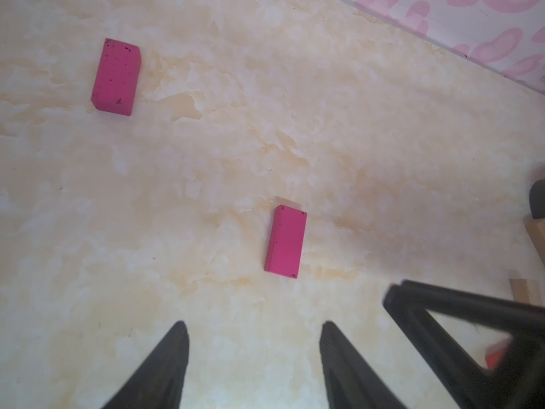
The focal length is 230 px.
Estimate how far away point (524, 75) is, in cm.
41.9
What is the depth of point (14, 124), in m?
0.186
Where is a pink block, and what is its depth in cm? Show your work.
Pixel: (115, 86)
Opposite edges: (110, 111), (123, 42)
Size in pixels = √((123 − 110)² + (111 − 42)²) = 70 px
Physical size ≈ 6.4 cm
Distance = focal length × physical size / size in pixels = 230 × 6.4 / 70 = 21.0 cm
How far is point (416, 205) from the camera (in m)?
0.280
